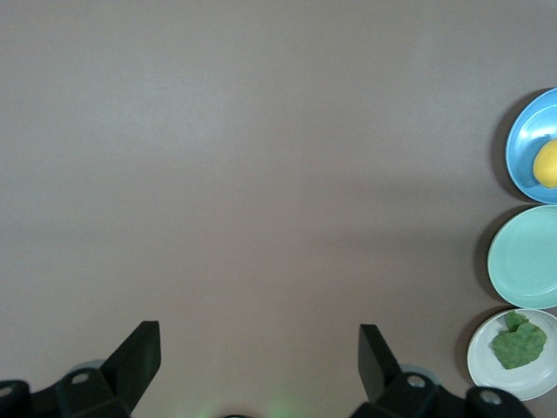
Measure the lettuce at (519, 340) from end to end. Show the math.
True size ~ 10.0 cm
Edges: (505, 368), (529, 322)
Size in the image = sqrt((529 - 505)**2 + (368 - 322)**2) = 52 px
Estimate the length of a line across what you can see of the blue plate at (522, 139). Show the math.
True size ~ 16.2 cm
Edges: (530, 102), (530, 198)
Size in the image = 198 - 102 = 96 px
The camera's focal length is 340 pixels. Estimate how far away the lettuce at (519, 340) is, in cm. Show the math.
Depth = focal length * true size / size in the image = 340 * 10.0 / 52 = 65.4 cm
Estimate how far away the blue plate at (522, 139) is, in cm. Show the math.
Depth = focal length * true size / size in the image = 340 * 16.2 / 96 = 57.4 cm
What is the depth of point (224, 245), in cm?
62.5
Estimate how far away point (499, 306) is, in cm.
64.3
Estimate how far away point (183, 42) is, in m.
0.557
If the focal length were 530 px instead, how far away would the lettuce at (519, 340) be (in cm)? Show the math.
Depth = focal length * true size / size in the image = 530 * 10.0 / 52 = 101.9 cm
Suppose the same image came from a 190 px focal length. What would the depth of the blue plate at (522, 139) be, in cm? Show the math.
Depth = focal length * true size / size in the image = 190 * 16.2 / 96 = 32.1 cm
